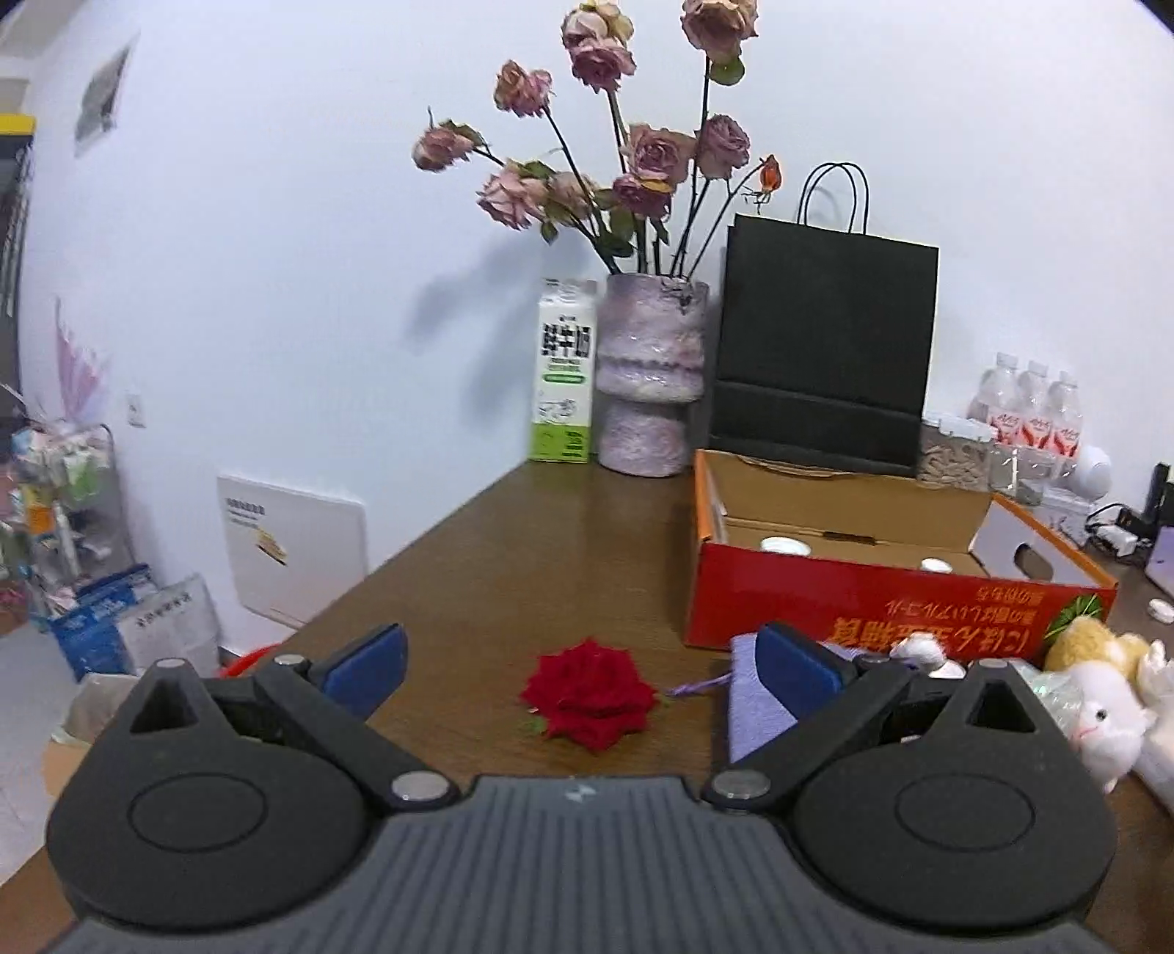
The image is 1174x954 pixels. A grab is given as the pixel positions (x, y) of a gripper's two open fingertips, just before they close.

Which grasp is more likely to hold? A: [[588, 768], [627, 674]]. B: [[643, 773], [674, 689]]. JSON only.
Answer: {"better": "A", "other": "slips"}

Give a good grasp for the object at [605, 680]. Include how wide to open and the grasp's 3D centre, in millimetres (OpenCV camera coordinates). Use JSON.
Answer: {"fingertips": [[501, 702], [669, 728]], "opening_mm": 83, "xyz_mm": [1, 109, 249]}

